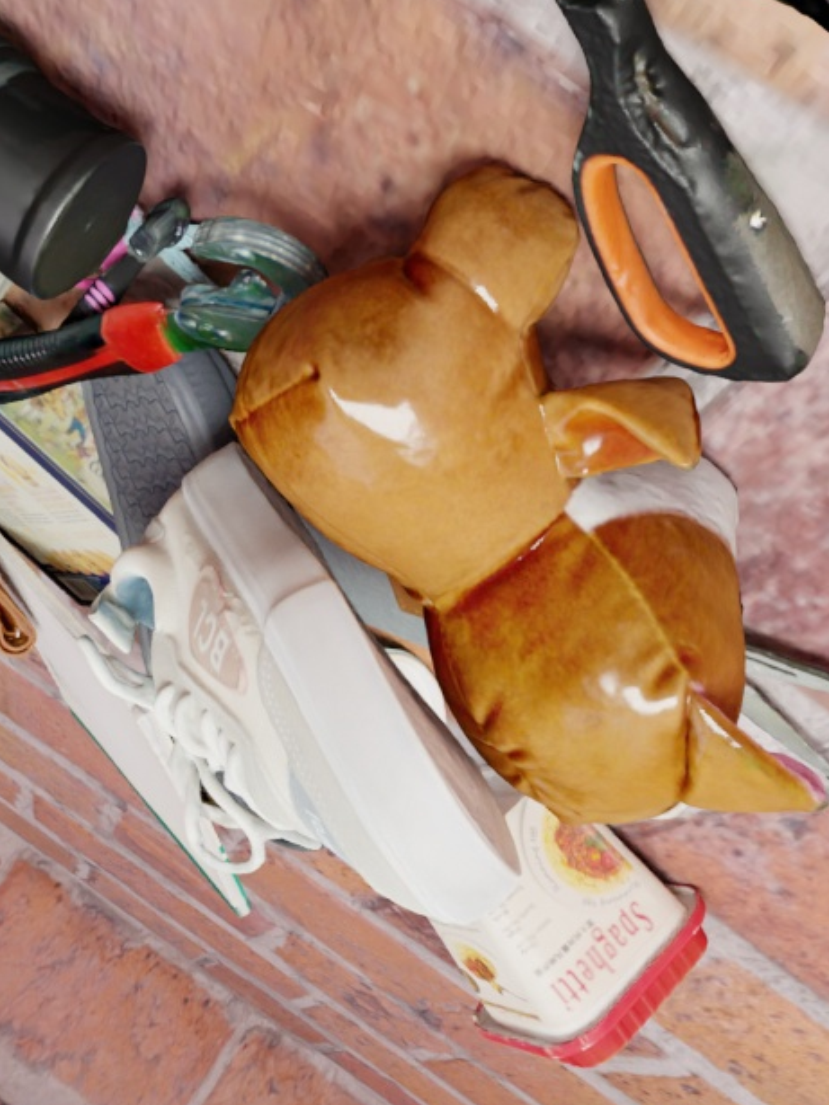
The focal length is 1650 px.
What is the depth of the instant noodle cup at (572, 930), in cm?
84.3
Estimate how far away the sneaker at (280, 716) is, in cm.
52.1
